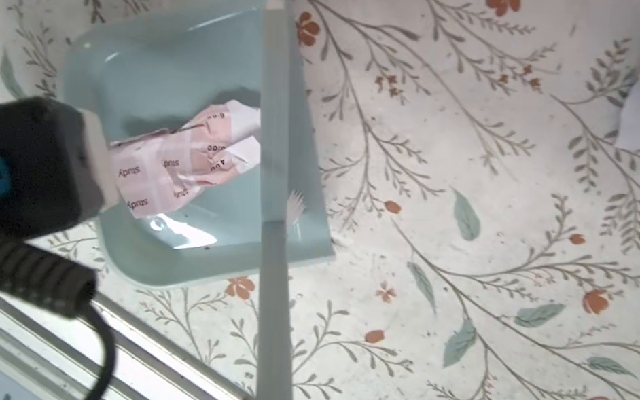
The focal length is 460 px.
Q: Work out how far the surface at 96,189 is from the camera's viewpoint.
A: Close to 12.0 cm.
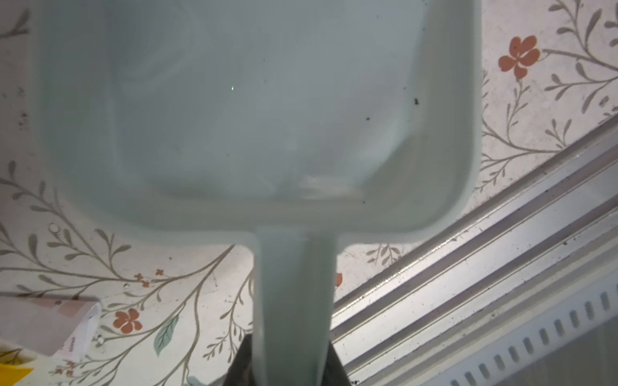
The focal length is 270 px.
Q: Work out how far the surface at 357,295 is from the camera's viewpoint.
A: Close to 16.7 cm.
